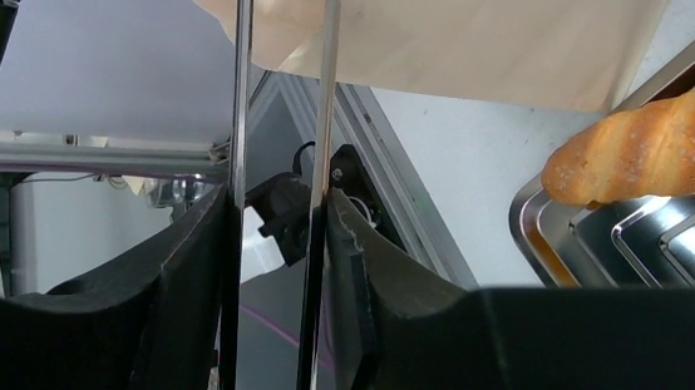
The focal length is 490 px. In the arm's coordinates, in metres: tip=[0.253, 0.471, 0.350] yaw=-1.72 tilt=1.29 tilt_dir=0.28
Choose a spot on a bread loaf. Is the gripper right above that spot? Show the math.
Bread loaf: pixel (640, 152)
Where the gripper would land: (677, 216)
Offset right in the image ≈ -0.003 m
Offset up in the image ≈ 0.040 m
Image right, in the arm's axes = (cos(yaw), sin(yaw)) = (cos(-1.72), sin(-1.72)) = (-0.149, -0.989)
Image up, in the arm's axes = (-sin(yaw), cos(yaw)) = (0.989, -0.149)
Move = offset right × image right + offset up × image up = -0.003 × (-0.149, -0.989) + 0.040 × (0.989, -0.149) = (0.040, -0.003) m
Target = tip + move = (0.253, 0.471) + (0.040, -0.003) = (0.293, 0.468) m
Distance to move = √(0.040² + (-0.003)²) = 0.040 m
Lined up (within 0.02 m)? 0.040 ≥ 0.02, so no
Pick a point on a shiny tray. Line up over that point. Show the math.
Shiny tray: pixel (637, 241)
Where the gripper would land: (677, 216)
Offset right in the image ≈ -0.027 m
Offset up in the image ≈ -0.018 m
Image right, in the arm's axes = (cos(yaw), sin(yaw)) = (cos(-1.72), sin(-1.72)) = (-0.149, -0.989)
Image up, in the arm's axes = (-sin(yaw), cos(yaw)) = (0.989, -0.149)
Move = offset right × image right + offset up × image up = -0.027 × (-0.149, -0.989) + (-0.018) × (0.989, -0.149) = (-0.014, 0.029) m
Target = tip + move = (0.253, 0.471) + (-0.014, 0.029) = (0.239, 0.500) m
Distance to move = √((-0.014)² + 0.029²) = 0.032 m
Already lined up (within 0.02 m)? 0.032 ≥ 0.02, so no
